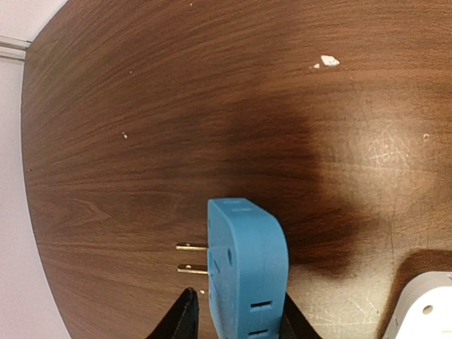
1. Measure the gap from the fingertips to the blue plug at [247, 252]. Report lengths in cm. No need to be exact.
Around 4 centimetres to the blue plug at [247, 252].
